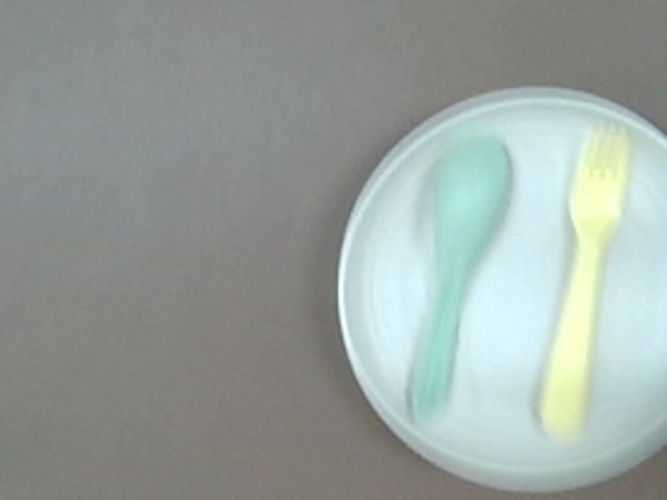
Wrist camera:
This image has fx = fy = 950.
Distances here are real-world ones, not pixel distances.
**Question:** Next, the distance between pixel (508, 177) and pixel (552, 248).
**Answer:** approx. 4.4 cm

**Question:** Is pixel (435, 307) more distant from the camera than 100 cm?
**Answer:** nope

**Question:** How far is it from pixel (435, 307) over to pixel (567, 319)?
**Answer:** approx. 6.9 cm

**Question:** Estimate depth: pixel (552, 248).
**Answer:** approx. 49.2 cm

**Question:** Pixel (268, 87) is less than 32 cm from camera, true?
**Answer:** nope

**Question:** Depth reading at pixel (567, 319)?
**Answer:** approx. 48.9 cm

